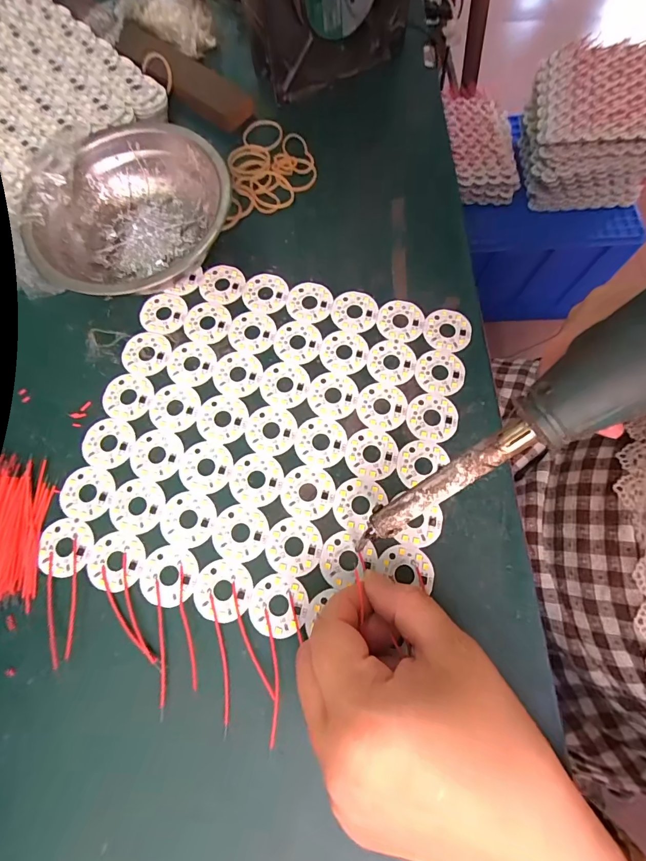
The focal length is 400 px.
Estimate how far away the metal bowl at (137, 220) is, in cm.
26.3
